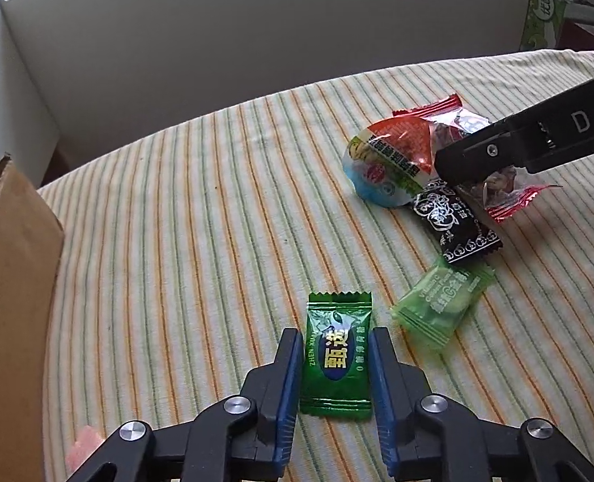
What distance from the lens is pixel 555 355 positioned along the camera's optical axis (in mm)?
103

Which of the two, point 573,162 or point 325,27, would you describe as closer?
point 573,162

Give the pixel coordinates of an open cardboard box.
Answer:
(3, 268)

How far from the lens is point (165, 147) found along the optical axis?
0.214 metres

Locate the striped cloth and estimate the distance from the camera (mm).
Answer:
(183,234), 167 mm

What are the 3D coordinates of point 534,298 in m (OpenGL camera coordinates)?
(0.098, -0.024, -0.120)

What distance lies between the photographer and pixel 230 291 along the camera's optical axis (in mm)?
144

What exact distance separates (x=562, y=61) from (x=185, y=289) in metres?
0.380

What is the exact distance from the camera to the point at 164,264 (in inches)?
6.20

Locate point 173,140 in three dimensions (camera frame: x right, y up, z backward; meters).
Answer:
(-0.084, 0.067, -0.218)

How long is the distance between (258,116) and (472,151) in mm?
139

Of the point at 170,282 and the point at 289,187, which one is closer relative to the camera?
the point at 170,282

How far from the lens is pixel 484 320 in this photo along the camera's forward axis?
11.9cm

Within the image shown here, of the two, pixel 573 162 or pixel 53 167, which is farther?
pixel 53 167

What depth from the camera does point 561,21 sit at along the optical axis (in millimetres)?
510

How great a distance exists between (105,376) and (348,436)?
0.104 m

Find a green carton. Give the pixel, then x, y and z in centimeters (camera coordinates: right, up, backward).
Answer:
(548, 9), at (57.4, 56.4, -52.4)

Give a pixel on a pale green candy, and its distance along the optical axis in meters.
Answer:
[441, 305], 0.121 meters

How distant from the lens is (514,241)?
13.8 centimetres

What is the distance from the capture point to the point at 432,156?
0.474ft

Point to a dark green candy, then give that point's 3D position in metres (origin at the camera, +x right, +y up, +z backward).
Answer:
(337,360), at (0.013, -0.041, -0.114)

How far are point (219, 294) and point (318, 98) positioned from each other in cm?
14.9

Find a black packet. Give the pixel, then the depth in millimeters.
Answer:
[457, 226], 137 millimeters
